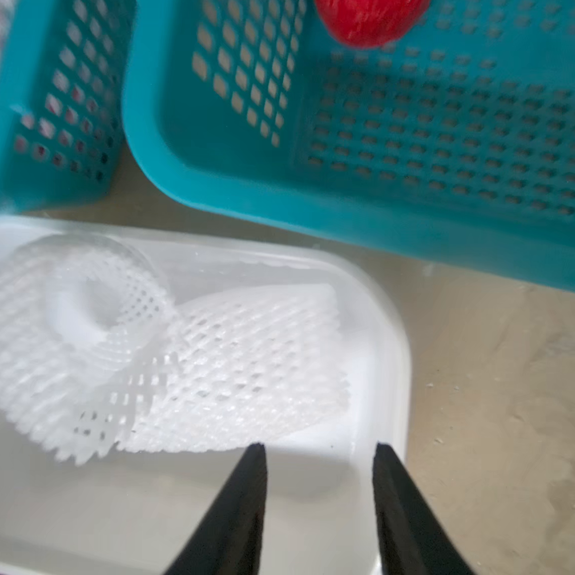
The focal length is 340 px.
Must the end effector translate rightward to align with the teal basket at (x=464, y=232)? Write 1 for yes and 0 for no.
1

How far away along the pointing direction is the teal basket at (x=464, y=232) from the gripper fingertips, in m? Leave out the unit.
0.039

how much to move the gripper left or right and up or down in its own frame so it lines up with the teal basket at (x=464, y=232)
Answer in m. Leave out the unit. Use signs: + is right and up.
0.045, 0.050

